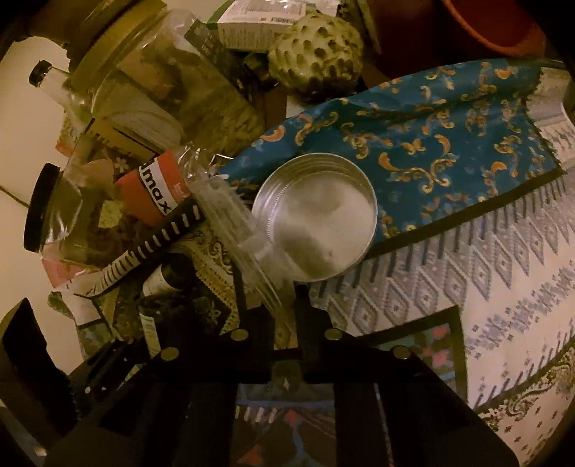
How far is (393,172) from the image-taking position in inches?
4.25

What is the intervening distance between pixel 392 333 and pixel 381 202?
0.221 ft

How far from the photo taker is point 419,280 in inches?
3.56

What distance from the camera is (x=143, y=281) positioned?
185 millimetres

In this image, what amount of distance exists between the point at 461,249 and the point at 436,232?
0.017 meters

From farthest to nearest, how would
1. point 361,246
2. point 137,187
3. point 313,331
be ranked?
point 137,187, point 361,246, point 313,331

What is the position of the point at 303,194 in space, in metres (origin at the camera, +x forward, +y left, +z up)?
(0.121, -0.012, 0.024)

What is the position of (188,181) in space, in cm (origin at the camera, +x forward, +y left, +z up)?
(12.2, 5.6, 3.3)

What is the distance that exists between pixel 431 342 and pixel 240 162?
137mm

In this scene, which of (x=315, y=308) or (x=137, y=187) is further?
(x=137, y=187)

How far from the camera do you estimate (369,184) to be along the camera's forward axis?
0.102m

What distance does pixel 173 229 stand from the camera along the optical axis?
0.131m

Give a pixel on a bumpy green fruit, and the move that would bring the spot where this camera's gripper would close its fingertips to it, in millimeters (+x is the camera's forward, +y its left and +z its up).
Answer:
(316,61), offset (-33, -19, 138)

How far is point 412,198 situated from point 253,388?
145 millimetres

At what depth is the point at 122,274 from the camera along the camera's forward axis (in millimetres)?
148

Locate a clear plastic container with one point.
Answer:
(248,244)

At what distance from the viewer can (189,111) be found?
15.5 cm

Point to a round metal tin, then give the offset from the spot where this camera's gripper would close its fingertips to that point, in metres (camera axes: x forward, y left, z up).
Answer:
(316, 219), offset (-0.013, -0.018, 0.046)

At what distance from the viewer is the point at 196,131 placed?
162 millimetres

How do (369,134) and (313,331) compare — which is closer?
(313,331)
